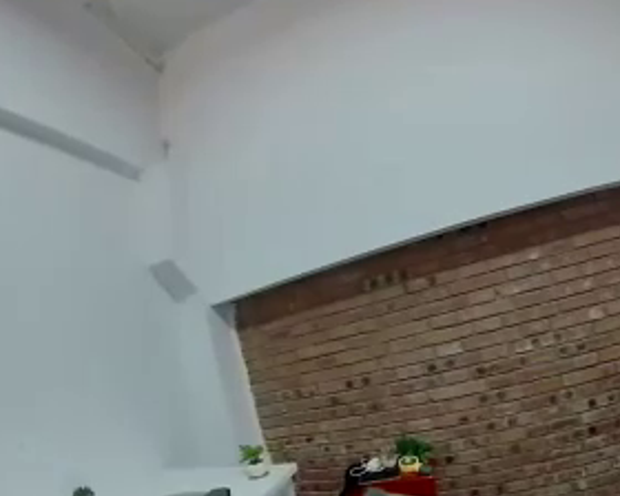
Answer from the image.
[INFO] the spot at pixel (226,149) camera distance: 1606 mm
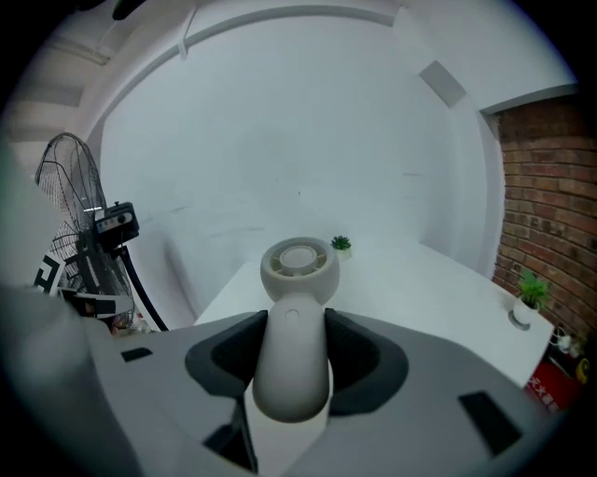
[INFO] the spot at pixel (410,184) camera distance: 458 mm
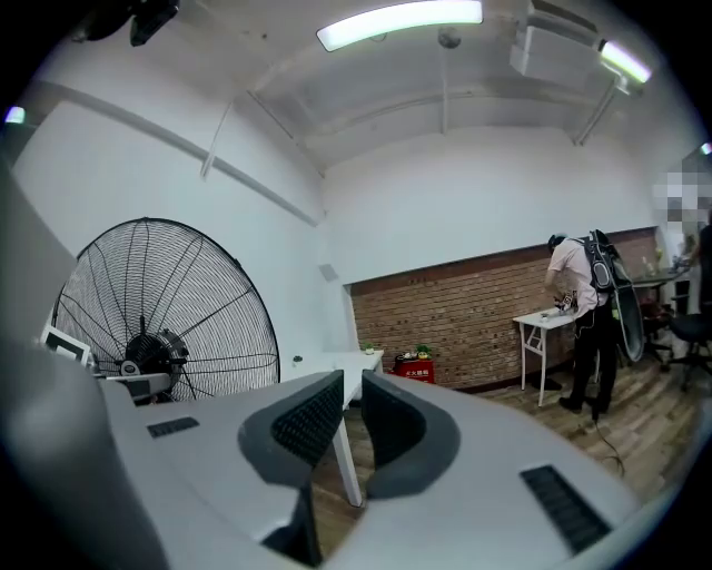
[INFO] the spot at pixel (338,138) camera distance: 1561 mm
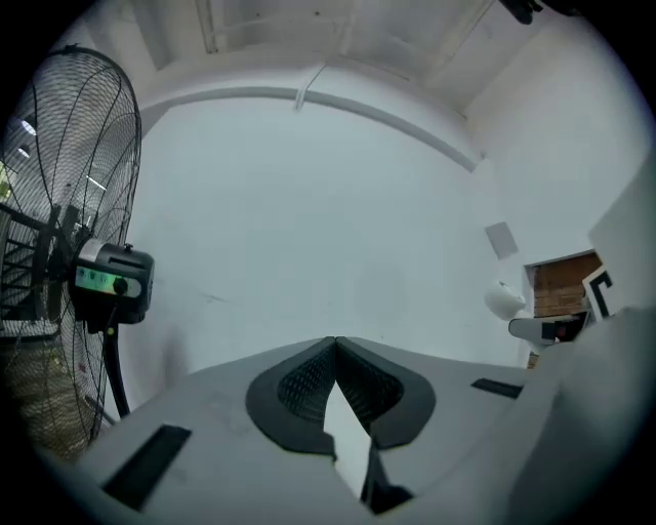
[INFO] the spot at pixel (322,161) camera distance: 541 mm
